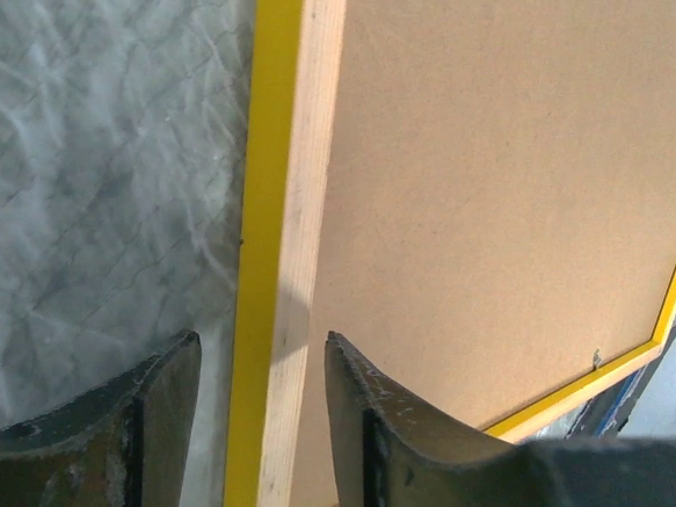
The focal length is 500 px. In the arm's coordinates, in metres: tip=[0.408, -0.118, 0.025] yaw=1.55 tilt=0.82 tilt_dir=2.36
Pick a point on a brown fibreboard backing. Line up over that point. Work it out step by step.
Brown fibreboard backing: pixel (532, 110)
Going straight down, the gripper lands at: (257, 339)
Error right in the picture ≈ 0.149 m
Error up in the picture ≈ 0.066 m
Picture right, in the arm's axes = (cos(yaw), sin(yaw)) = (cos(1.55), sin(1.55)) = (0.021, 1.000)
Picture up, in the arm's axes = (-sin(yaw), cos(yaw)) = (-1.000, 0.021)
Move = error right × picture right + error up × picture up = 0.149 × (0.021, 1.000) + 0.066 × (-1.000, 0.021) = (-0.063, 0.150) m
New position = tip + move = (0.408, -0.118) + (-0.063, 0.150) = (0.345, 0.032) m
Distance to move = √((-0.063)² + 0.150²) = 0.163 m
Lined up before the move (within 0.02 m)? 0.163 ≥ 0.02, so no
